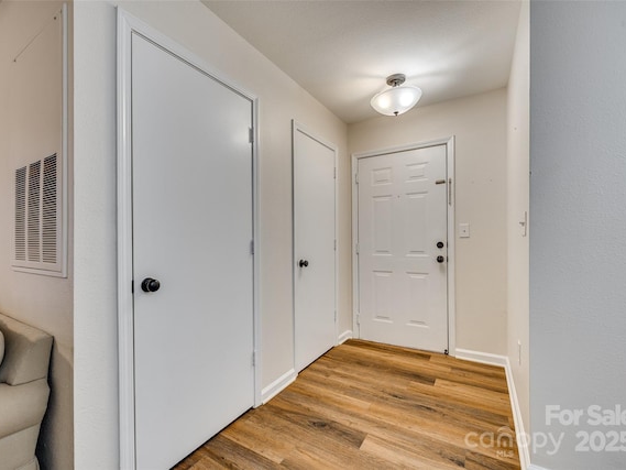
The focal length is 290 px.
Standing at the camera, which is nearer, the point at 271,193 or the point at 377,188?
the point at 271,193

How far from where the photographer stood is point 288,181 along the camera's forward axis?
2.28 meters

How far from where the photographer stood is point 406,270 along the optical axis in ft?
9.68

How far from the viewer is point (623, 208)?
3.95ft

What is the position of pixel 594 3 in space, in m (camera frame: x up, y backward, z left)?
(0.96, -1.24, -1.16)

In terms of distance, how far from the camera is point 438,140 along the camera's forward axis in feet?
9.11

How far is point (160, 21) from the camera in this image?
1.38 m

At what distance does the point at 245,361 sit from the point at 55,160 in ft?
4.73

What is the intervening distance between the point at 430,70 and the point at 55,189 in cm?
248

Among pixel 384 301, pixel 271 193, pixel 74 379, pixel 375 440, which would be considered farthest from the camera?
pixel 384 301

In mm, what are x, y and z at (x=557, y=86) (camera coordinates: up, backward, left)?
(644, -1291, -1057)

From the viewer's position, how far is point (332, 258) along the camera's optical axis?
2923mm

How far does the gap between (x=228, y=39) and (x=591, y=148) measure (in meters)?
1.94

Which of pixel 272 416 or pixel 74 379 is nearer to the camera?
pixel 74 379

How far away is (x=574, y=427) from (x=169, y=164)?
215cm

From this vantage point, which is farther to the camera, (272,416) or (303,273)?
(303,273)

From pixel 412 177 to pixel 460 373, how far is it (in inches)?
70.0

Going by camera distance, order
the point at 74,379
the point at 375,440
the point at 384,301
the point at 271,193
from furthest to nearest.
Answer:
the point at 384,301 → the point at 271,193 → the point at 375,440 → the point at 74,379

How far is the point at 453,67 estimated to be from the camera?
2226mm

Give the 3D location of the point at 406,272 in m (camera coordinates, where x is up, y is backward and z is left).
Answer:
(-0.37, -2.95, -0.93)

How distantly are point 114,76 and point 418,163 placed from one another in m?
2.50

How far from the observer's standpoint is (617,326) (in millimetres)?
1215

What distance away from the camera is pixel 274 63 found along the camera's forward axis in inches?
84.8
